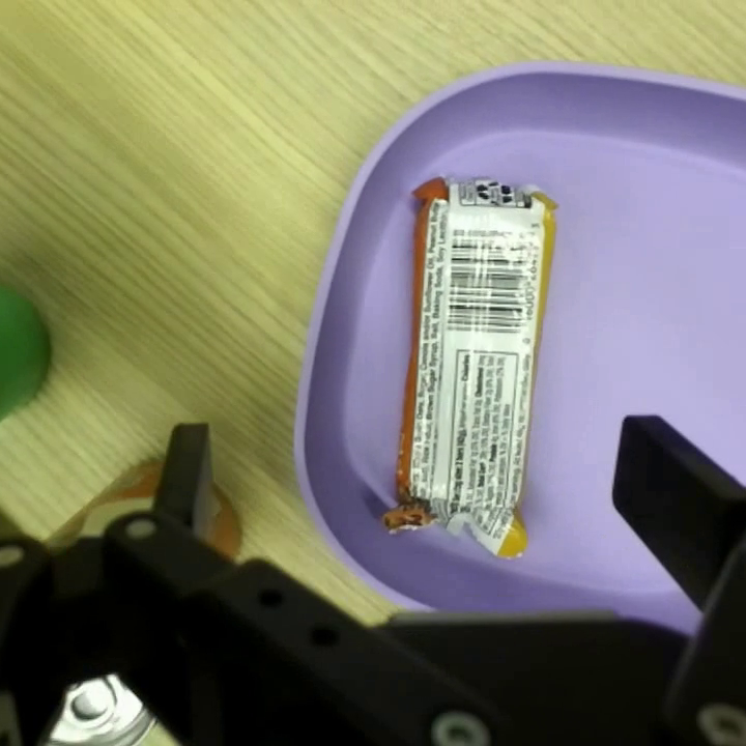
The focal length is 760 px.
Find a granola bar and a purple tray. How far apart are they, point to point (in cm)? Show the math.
Granola bar: at (478, 363), depth ≈ 24.1 cm
Purple tray: at (701, 269), depth ≈ 25.6 cm
Offset in the image plane ≈ 8.6 cm
Depth offset = 25.6 − 24.1 = 1.5 cm
Total distance = √(offset in the image plane² + depth offset²) = √(8.6² + 1.5²) = 8.7 cm
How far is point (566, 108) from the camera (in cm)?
24.3
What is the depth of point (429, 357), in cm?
24.3
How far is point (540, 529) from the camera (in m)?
0.274
